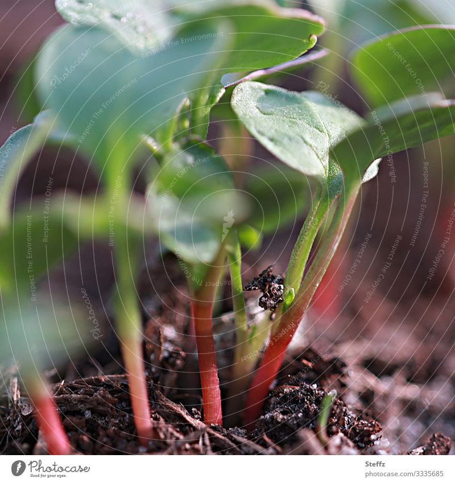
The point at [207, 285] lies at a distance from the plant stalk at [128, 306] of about 1.1cm.
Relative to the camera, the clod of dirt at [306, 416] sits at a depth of 8.4cm.
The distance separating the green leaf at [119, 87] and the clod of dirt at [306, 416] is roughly 4.5cm.
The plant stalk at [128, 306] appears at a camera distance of 7.8cm.
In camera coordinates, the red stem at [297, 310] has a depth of 8.5cm.
